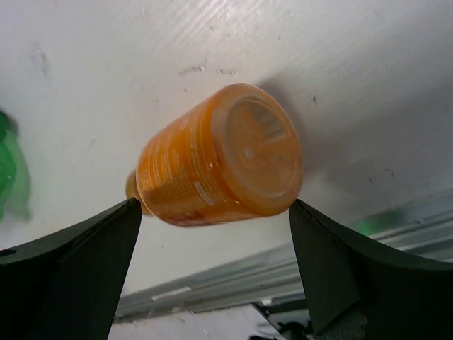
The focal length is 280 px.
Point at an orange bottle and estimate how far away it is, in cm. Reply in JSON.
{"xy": [225, 163], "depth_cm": 10.9}
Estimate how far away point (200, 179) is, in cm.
11.4
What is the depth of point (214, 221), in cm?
13.3
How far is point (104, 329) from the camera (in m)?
0.106
